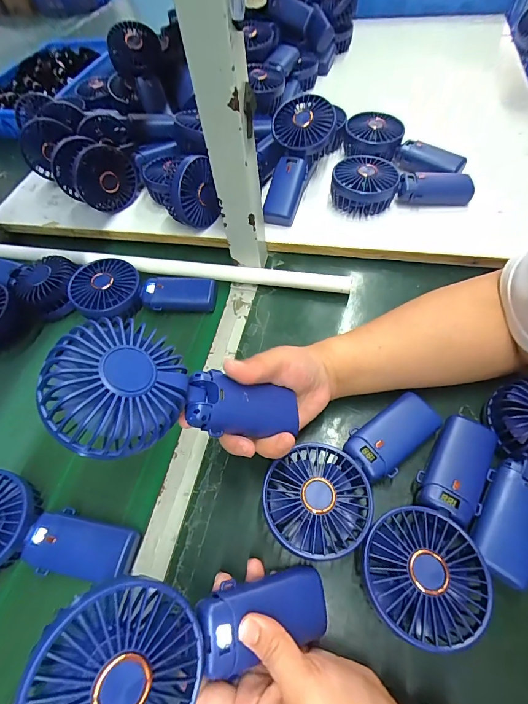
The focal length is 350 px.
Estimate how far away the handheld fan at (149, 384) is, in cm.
24.9
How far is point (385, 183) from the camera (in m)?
0.47
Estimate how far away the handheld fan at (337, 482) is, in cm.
31.2
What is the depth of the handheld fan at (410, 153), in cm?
53.8
